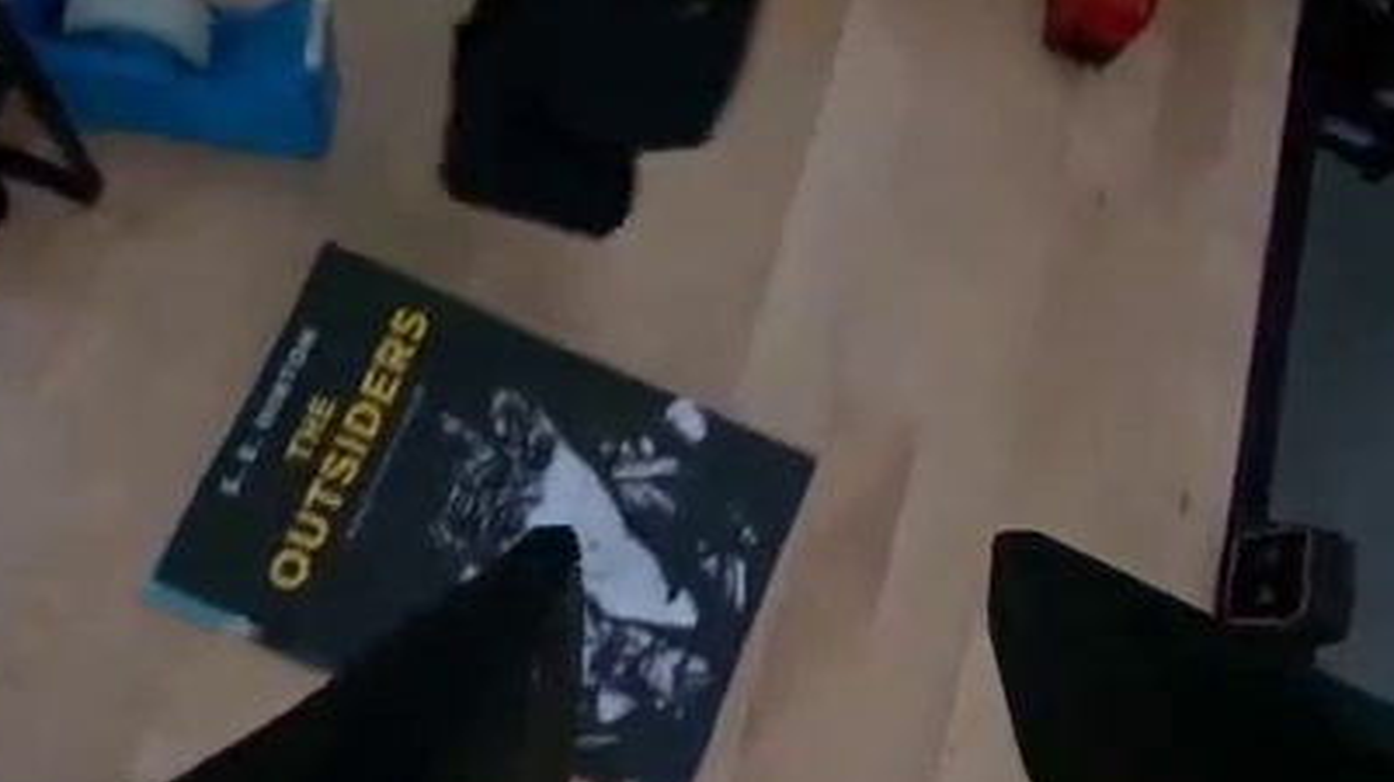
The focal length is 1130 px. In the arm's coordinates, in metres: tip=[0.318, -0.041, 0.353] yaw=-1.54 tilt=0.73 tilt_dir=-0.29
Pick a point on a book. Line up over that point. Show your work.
Book: at (436, 436)
Where the gripper would land: (457, 726)
Gap right in the picture ≈ -0.018 m
Gap up in the picture ≈ 0.105 m
Picture right, in the arm's axes = (cos(yaw), sin(yaw)) = (cos(-1.54), sin(-1.54)) = (0.031, -1.000)
Picture up, in the arm's axes = (-sin(yaw), cos(yaw)) = (1.000, 0.031)
Move = gap right × picture right + gap up × picture up = -0.018 × (0.031, -1.000) + 0.105 × (1.000, 0.031) = (0.104, 0.021) m
Target = tip + move = (0.318, -0.041) + (0.104, 0.021) = (0.422, -0.020) m
Distance to move = √(0.104² + 0.021²) = 0.106 m
Lined up to begin with (within 0.02 m)? 0.106 ≥ 0.02, so no
